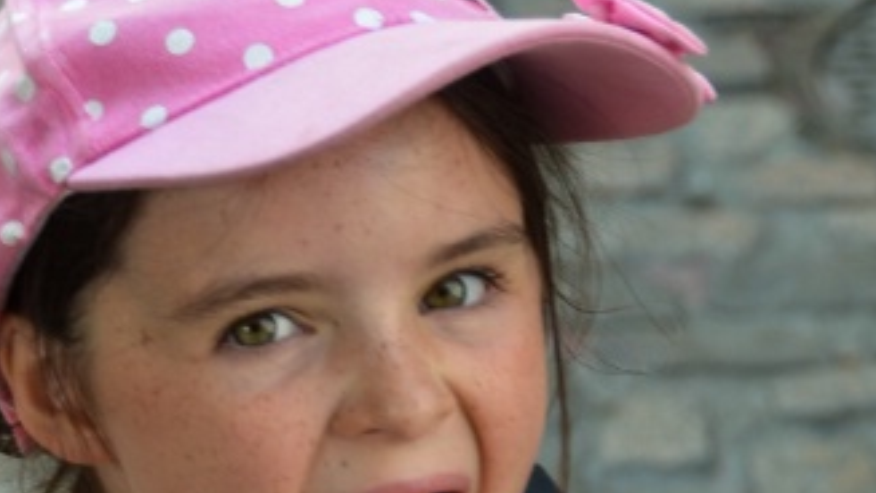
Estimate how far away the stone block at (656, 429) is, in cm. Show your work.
Edges: (600, 434), (711, 433)
Actual span: about 19.8 cm
Apparent span = sqrt((711 - 600)^2 + (434 - 433)^2) = 111 px
Focal length: about 2810 px
Distance from the camera = focal length * actual span / apparent span = 2810 * 19.8 / 111 = 501.2 cm
